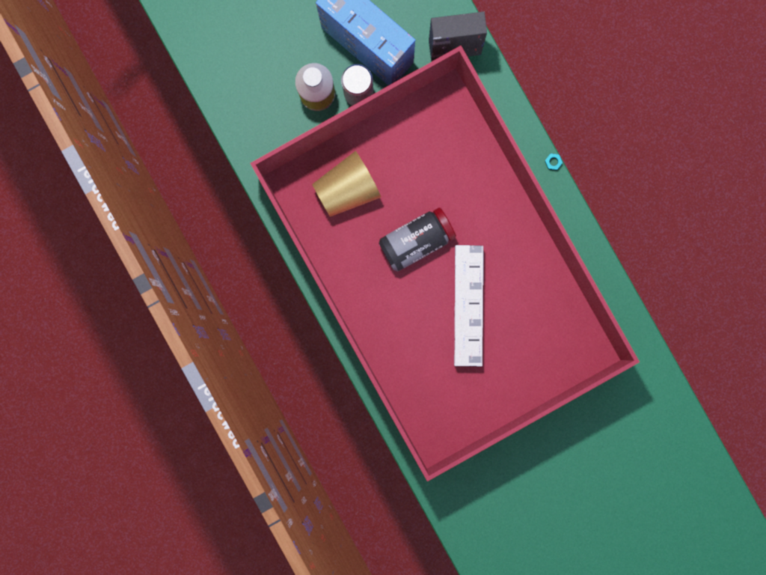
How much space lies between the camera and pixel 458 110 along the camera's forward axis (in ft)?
9.330

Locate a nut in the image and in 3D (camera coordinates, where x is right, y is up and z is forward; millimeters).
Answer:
(555, 156), at (302, 228, 2829)

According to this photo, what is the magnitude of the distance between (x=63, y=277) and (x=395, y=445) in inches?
41.87

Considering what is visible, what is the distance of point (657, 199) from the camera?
11.623 ft

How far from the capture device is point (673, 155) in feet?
11.635

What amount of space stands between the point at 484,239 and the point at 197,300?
58.9 cm

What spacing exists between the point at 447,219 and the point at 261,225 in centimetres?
86.0

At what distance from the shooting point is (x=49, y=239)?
355.0cm

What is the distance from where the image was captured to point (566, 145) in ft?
11.644

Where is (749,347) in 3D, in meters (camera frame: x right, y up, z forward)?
(0.801, -0.130, 3.528)

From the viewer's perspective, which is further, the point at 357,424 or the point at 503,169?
the point at 357,424

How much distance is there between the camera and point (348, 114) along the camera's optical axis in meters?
2.702

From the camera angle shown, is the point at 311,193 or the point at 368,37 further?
the point at 311,193

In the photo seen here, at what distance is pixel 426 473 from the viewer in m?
2.652

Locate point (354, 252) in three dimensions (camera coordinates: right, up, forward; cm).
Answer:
(-4.9, 6.1, 283.5)

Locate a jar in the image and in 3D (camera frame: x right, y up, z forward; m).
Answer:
(417, 239), at (0.058, 0.083, 2.770)

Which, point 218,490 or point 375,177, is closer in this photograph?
point 375,177

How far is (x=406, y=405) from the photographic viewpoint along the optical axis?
282.4 centimetres

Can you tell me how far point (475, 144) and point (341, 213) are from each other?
0.265 m
